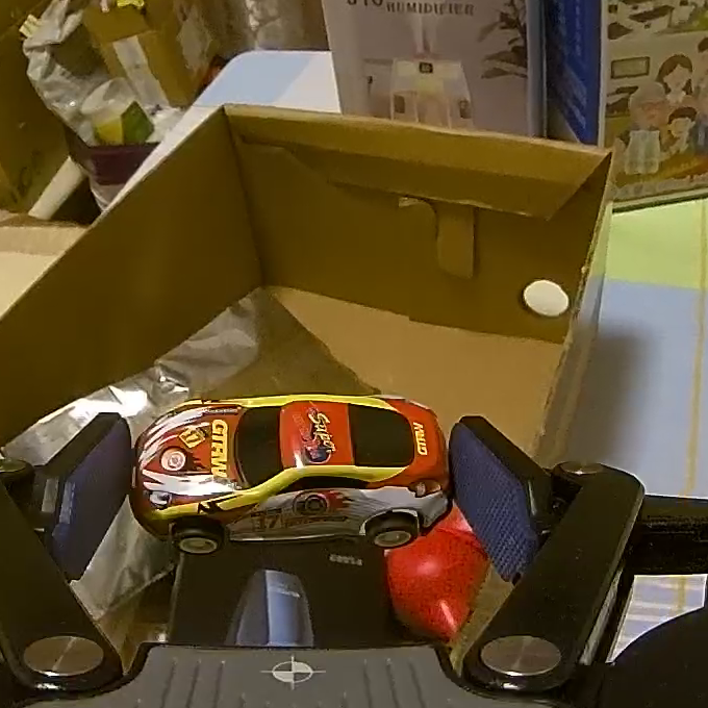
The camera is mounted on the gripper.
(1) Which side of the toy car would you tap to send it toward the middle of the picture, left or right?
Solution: Left
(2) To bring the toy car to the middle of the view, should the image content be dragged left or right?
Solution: Right
